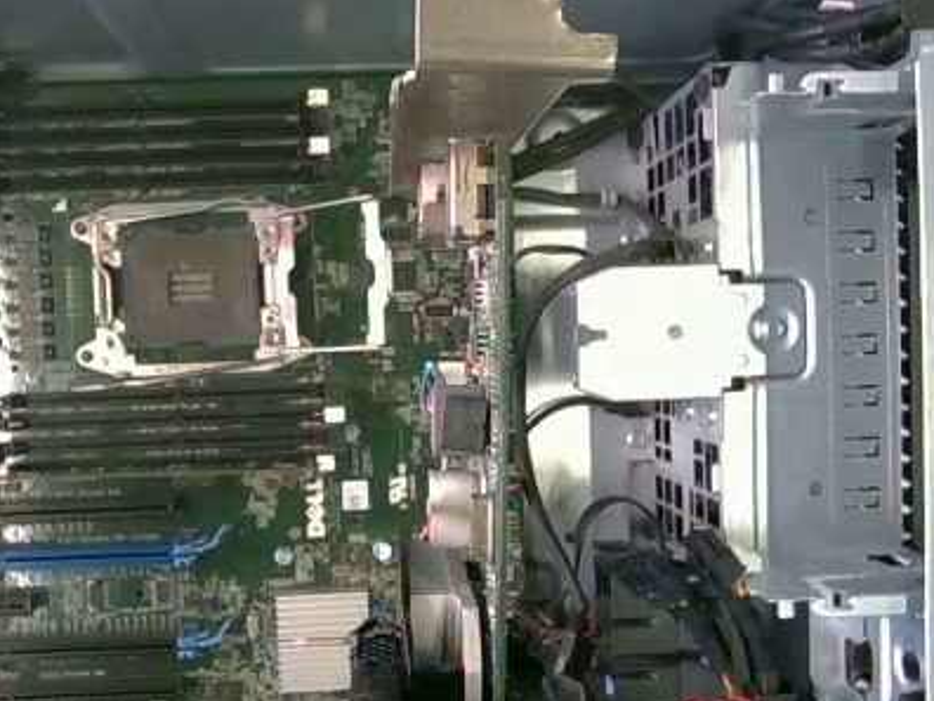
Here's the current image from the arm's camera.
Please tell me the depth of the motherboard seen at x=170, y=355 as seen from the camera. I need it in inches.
about 16.0 in
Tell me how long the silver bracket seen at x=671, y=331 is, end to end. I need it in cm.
about 8.3 cm
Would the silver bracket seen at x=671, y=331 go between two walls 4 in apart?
yes
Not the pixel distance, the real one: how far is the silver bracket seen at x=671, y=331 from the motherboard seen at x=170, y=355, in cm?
about 21.1 cm
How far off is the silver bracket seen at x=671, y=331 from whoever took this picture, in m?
about 0.337 m
